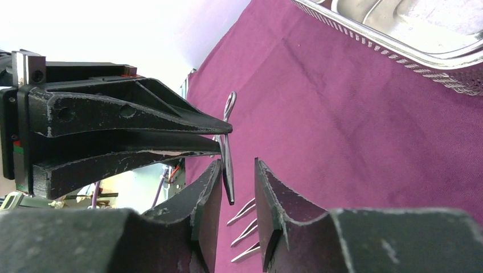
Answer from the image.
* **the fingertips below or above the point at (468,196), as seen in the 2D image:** Above.
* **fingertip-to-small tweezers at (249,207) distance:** 185 mm.
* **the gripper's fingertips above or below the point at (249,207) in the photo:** Above.
